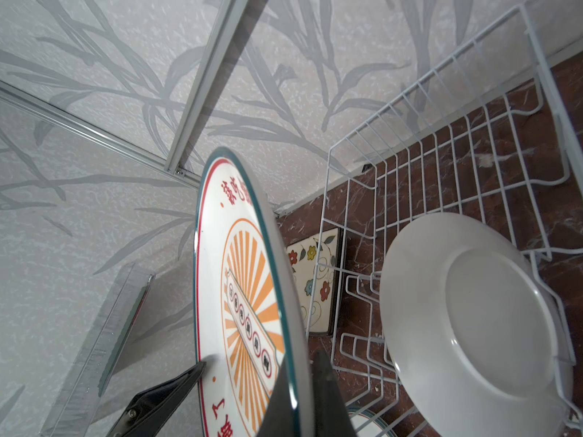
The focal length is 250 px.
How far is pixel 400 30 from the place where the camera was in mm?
371

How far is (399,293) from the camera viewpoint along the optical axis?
0.206m

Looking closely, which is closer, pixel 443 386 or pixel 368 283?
pixel 443 386

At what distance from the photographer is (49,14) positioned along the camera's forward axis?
1.540 feet

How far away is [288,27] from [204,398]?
0.477 meters

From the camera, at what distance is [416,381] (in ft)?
0.615

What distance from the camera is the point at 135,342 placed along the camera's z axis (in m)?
0.673

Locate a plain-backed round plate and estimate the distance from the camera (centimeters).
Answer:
(472,325), 19.4 centimeters

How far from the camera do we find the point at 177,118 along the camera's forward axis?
24.99 inches

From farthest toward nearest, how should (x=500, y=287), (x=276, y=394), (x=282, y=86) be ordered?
(x=282, y=86)
(x=500, y=287)
(x=276, y=394)

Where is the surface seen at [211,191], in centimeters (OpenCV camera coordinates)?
(-5.8, -1.8, 18.3)

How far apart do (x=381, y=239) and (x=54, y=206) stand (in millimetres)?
801

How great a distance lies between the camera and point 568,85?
0.301 meters

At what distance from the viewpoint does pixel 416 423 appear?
12.30 inches

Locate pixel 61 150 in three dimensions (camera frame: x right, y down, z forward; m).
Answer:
(-0.613, -0.170, 0.688)

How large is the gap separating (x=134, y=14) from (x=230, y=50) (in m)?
0.166

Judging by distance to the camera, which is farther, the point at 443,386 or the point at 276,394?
the point at 443,386

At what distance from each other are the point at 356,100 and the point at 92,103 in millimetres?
650
